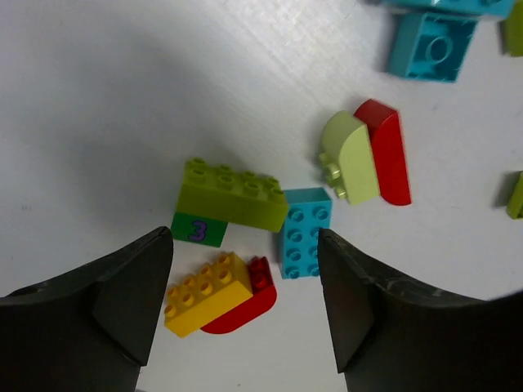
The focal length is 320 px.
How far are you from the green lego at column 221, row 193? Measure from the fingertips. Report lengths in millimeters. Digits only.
34
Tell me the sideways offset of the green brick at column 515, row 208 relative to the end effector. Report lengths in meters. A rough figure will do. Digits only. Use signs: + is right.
0.20
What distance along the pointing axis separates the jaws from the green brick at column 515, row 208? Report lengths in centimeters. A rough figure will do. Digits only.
7
